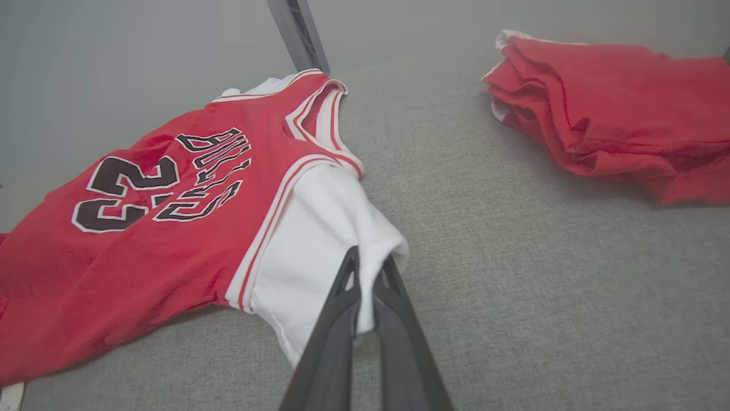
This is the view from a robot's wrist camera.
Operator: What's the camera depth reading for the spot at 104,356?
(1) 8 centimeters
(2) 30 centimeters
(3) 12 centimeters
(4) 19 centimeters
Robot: 4
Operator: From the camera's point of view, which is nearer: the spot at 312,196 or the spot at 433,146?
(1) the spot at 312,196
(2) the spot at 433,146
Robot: 1
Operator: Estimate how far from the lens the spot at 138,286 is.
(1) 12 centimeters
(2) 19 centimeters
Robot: 2
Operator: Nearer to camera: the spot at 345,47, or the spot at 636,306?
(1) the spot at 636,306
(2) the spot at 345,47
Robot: 1
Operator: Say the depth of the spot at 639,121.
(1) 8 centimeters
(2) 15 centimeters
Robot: 2
